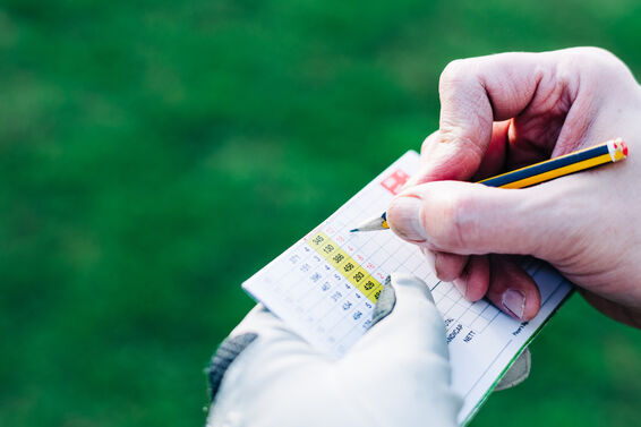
Operator: Length of the pencil at <538, 172>?
Robot: About 3.8 in.
Operator: 2 in: is the golf scorecard at <356, 282> wider than that?
Robot: Yes.
Operator: Depth to the pencil at <538, 172>, please.
Robot: About 10.5 in.
